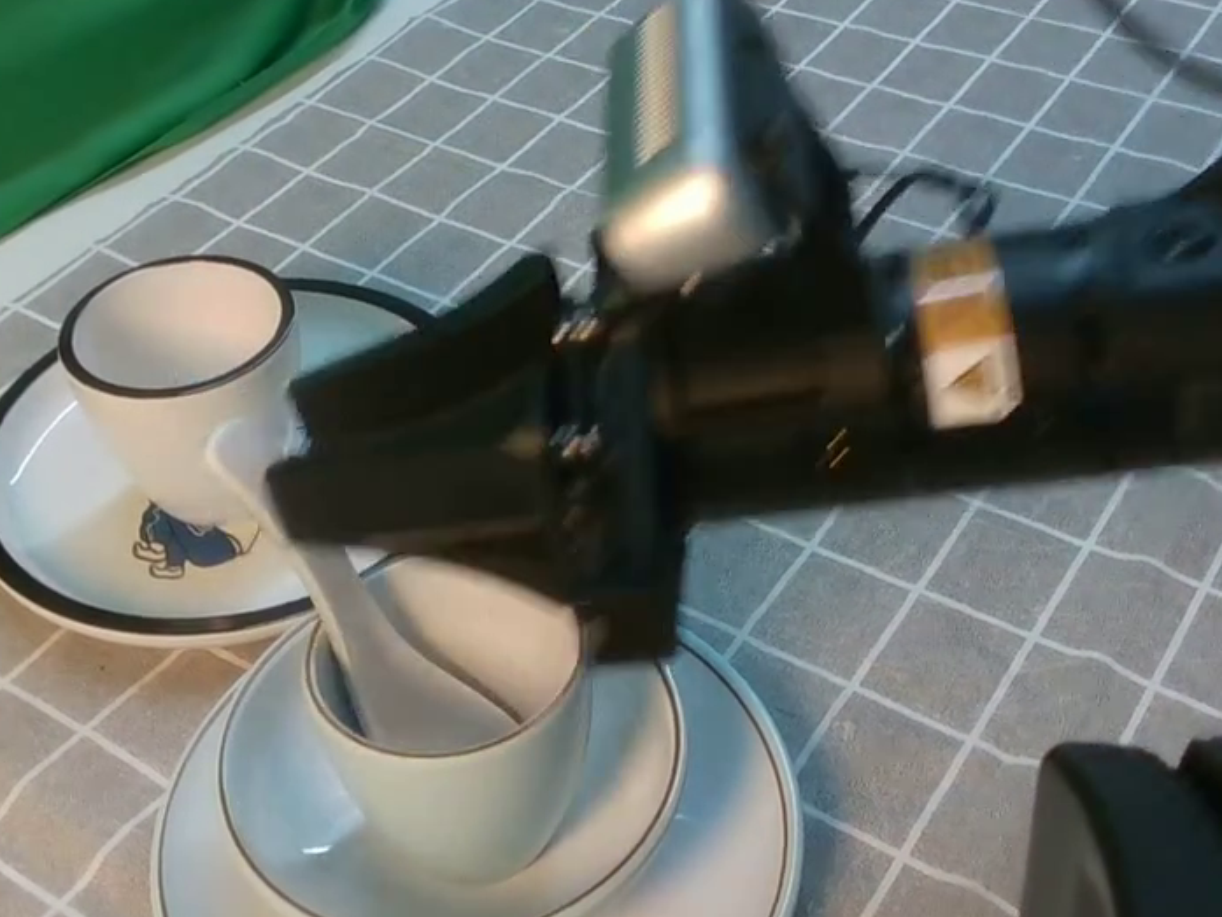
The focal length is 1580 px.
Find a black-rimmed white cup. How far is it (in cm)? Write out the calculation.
Location: (179, 349)
Endpoints: (179, 258), (179, 519)
Apparent size = 519 − 258 = 261 px
Real size ≈ 9.0 cm
Depth = focal length × real size / apparent size = 1580 × 9.0 / 261 = 54.5 cm
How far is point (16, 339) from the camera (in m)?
0.661
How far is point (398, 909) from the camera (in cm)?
41.0
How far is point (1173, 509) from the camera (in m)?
0.550
